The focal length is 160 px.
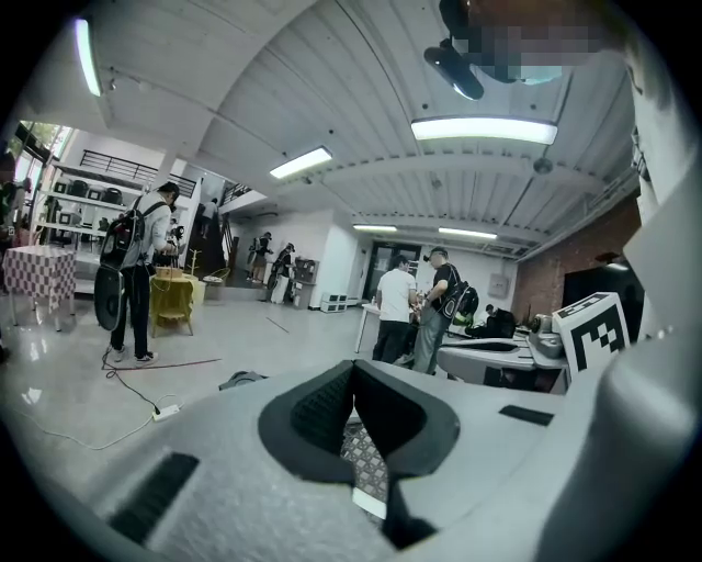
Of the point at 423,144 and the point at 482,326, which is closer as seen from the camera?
the point at 423,144

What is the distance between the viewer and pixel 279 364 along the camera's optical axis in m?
1.711

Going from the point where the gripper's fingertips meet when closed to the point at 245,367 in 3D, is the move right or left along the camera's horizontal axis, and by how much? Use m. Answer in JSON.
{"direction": "left", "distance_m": 1.141}

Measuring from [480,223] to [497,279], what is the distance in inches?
82.71

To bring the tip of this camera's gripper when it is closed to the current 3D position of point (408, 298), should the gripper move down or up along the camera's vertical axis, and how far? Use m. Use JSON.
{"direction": "down", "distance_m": 0.140}

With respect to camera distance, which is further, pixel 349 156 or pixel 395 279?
pixel 349 156

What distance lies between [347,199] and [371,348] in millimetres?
3358

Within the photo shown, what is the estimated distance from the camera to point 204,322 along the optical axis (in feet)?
6.652

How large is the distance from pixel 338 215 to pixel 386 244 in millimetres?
1837

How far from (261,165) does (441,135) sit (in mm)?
3225

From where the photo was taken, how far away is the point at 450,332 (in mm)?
4555

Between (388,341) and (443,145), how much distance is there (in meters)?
2.436

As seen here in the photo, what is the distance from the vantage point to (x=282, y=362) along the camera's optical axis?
1766 millimetres

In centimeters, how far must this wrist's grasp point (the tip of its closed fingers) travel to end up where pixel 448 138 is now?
242.7

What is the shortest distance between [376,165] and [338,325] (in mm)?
3176

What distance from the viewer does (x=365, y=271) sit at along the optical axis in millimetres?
5565

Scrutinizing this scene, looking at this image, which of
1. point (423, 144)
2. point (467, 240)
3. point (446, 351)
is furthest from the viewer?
point (467, 240)

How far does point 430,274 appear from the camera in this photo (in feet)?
15.670

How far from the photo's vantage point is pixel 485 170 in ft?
4.834

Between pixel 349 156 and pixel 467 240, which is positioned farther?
pixel 467 240

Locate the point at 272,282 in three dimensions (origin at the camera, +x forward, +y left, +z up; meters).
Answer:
(4.158, 2.112, -0.060)

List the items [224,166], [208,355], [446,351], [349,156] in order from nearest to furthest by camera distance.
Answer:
1. [446,351]
2. [208,355]
3. [349,156]
4. [224,166]

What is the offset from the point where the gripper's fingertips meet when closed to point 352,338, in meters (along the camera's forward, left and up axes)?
(2.917, -0.004, -1.048)

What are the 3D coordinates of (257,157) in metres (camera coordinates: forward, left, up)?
(2.429, 1.773, 2.303)

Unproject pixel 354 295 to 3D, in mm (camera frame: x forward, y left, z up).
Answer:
(5545, -94, -521)

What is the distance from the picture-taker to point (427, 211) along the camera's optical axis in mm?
3424

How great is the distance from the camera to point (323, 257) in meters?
4.356
